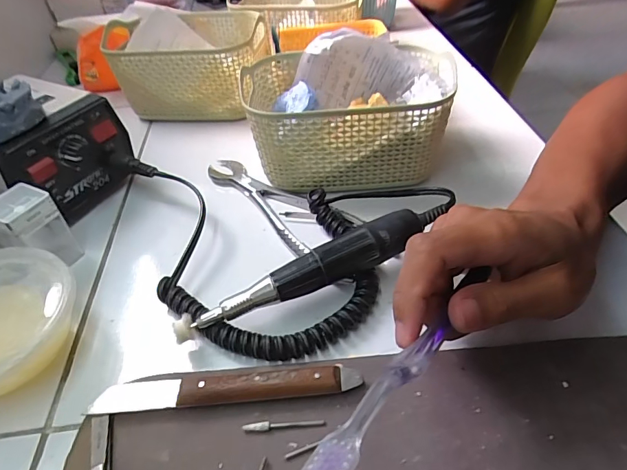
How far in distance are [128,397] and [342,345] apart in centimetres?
12.7

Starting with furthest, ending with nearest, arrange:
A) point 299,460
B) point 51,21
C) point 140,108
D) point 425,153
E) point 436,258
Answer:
point 51,21, point 140,108, point 425,153, point 299,460, point 436,258

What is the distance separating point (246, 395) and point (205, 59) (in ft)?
1.080

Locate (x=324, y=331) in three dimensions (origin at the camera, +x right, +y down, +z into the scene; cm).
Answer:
(0.7, 6.0, 26.1)

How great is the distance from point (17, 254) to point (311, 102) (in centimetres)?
24.6

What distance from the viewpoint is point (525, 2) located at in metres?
0.918

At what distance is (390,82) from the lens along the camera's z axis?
40.1 cm

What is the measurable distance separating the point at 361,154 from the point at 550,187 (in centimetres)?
13.5

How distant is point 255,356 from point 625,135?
317 millimetres

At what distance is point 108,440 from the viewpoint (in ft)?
0.739

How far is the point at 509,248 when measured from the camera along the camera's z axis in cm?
19.4

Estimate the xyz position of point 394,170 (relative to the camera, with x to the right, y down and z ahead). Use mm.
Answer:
(67, -53, 350)

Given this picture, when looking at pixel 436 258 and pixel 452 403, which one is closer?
pixel 436 258

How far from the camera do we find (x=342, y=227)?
321 mm

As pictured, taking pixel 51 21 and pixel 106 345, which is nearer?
pixel 106 345

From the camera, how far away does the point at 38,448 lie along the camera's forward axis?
0.770 ft

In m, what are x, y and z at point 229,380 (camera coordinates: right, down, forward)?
(-0.047, 0.082, 0.237)

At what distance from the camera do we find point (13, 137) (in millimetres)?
311

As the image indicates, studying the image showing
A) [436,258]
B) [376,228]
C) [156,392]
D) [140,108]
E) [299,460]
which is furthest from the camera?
[140,108]

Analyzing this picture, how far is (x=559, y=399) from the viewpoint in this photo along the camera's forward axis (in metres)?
0.228

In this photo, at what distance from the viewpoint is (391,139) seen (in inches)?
12.85

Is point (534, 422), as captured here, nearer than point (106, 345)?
Yes

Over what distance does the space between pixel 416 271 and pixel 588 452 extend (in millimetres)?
132
